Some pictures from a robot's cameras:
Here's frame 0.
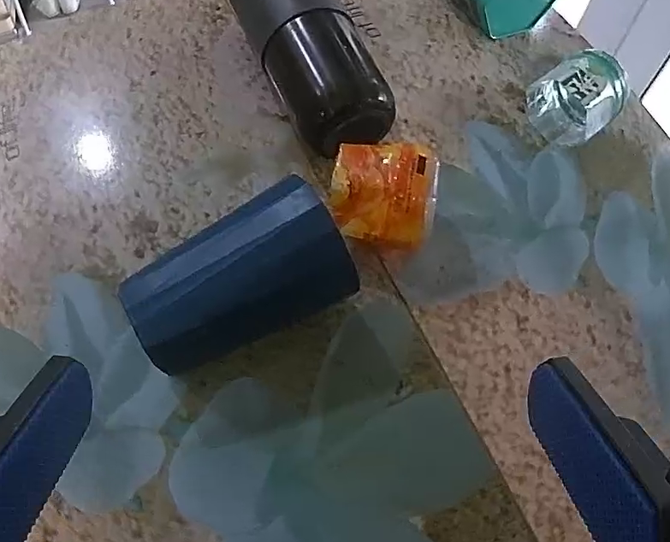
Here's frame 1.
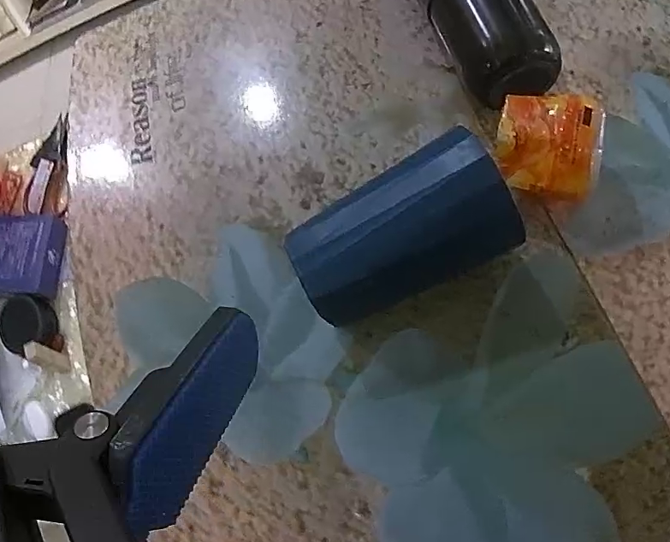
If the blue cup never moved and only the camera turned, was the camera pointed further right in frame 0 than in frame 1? Yes.
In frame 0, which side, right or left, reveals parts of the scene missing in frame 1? Right.
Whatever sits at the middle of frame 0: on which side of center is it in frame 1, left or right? Right.
